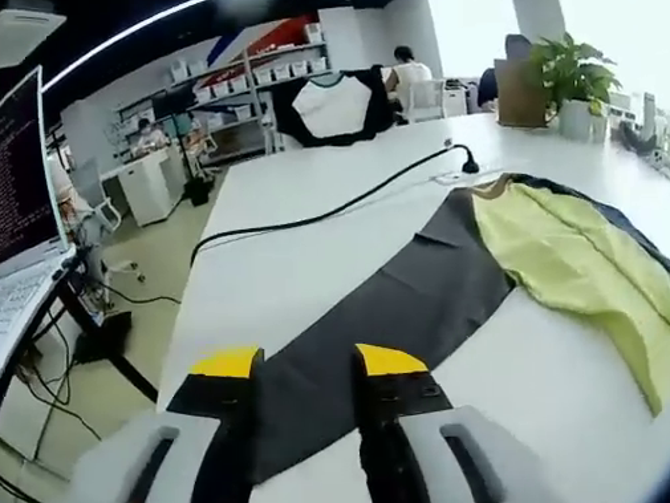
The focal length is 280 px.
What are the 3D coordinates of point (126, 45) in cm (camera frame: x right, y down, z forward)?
(-346.5, -339.3, 270.1)

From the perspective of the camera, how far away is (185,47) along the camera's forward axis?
358.8cm

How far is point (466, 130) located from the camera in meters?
0.817

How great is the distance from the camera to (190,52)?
3636 millimetres

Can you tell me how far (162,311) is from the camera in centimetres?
146.0

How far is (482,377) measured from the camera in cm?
17.8

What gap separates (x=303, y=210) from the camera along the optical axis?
0.486m

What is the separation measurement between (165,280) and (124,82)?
4826 mm

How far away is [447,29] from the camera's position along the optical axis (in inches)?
110.38

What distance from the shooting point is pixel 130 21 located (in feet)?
6.539

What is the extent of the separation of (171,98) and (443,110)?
329.7 cm

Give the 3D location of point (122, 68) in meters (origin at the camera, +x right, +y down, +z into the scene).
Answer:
(-4.027, -3.425, 3.278)

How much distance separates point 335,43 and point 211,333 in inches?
209.38

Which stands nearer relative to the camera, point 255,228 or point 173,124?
point 255,228

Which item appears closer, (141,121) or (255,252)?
(255,252)

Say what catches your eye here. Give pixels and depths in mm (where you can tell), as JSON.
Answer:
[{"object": "dark template sheet", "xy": [388, 313], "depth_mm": 254}, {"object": "black cable", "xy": [328, 211]}, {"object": "yellow garment", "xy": [567, 260]}]

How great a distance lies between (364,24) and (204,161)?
3.961 m

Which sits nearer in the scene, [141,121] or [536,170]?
[536,170]
